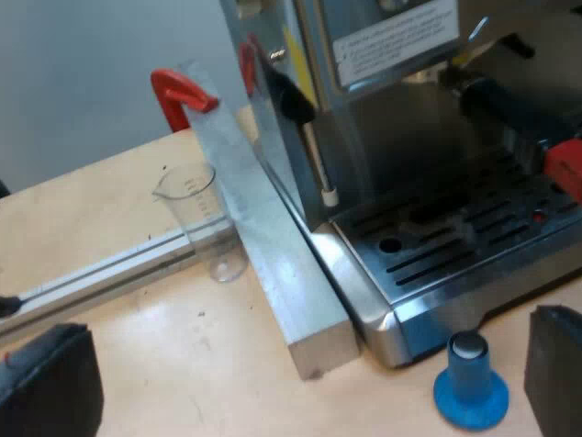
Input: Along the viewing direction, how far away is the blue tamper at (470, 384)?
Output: Looks like 14.0 in.
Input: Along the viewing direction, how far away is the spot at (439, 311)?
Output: Looks like 15.7 in.
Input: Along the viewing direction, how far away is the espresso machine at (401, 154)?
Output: Looks like 18.6 in.
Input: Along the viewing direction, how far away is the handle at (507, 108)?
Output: Looks like 12.1 in.
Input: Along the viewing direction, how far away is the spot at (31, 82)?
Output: Looks like 38.9 in.
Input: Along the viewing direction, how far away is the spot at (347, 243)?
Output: Looks like 18.1 in.
